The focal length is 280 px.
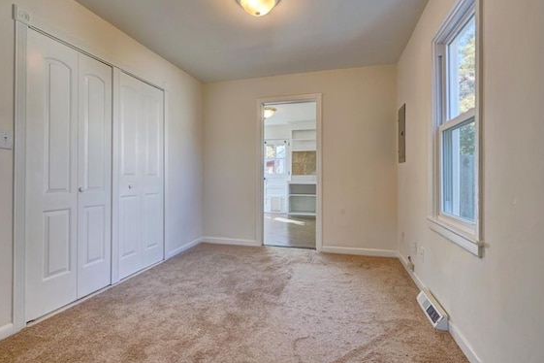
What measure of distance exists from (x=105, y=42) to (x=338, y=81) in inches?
108

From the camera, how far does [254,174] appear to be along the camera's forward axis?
4081 millimetres

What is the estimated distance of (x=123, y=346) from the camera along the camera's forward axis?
5.40ft

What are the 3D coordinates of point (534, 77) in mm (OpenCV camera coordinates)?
(971, -388, 1078)

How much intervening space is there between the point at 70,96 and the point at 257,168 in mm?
2424

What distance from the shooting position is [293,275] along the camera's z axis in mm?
2926

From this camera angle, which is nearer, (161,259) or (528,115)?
(528,115)

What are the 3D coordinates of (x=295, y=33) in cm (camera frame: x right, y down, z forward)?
(22, -145, 273)

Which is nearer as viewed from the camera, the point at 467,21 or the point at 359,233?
the point at 467,21

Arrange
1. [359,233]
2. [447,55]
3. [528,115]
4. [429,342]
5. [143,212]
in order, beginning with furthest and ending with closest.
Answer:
[359,233] > [143,212] > [447,55] > [429,342] > [528,115]

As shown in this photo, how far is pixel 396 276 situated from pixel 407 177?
102cm

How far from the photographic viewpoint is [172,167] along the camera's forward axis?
3.52m

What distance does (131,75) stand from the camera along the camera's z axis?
2776 mm

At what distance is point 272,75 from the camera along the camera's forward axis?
3.92 m

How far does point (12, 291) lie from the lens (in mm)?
1744

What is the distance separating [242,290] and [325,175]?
1.95m

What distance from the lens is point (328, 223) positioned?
384cm

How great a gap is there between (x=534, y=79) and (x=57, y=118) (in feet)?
9.00

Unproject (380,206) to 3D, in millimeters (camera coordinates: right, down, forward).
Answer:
(1383, 313, 3678)

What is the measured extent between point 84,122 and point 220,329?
1932 millimetres

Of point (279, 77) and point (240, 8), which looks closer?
point (240, 8)

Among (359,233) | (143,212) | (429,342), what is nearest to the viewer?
(429,342)

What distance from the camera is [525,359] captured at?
3.79 feet
